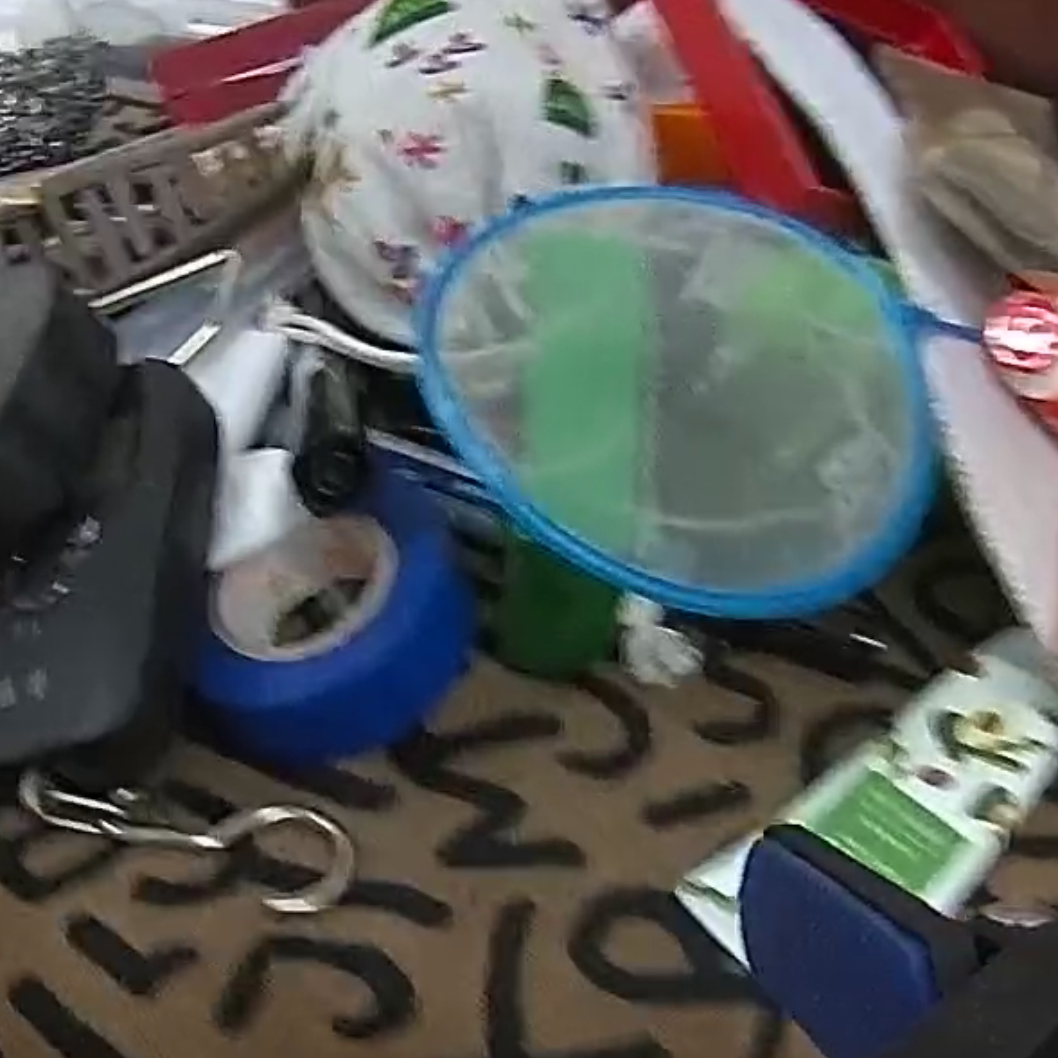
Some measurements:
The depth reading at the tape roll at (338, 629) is 9 in.
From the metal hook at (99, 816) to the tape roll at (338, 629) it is 2 in.
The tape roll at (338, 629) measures 2 in across.
